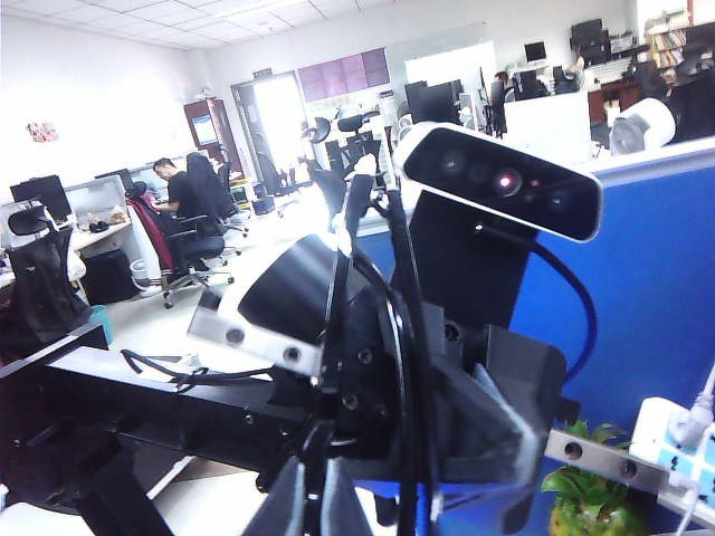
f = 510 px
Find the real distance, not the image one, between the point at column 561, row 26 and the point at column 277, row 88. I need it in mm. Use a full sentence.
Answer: A straight line from the point at column 561, row 26 to the point at column 277, row 88 would be 3051mm long.
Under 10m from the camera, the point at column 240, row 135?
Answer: yes
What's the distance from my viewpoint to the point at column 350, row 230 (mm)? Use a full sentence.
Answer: From the lens, the point at column 350, row 230 is about 148mm away.
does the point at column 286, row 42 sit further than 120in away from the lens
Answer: yes
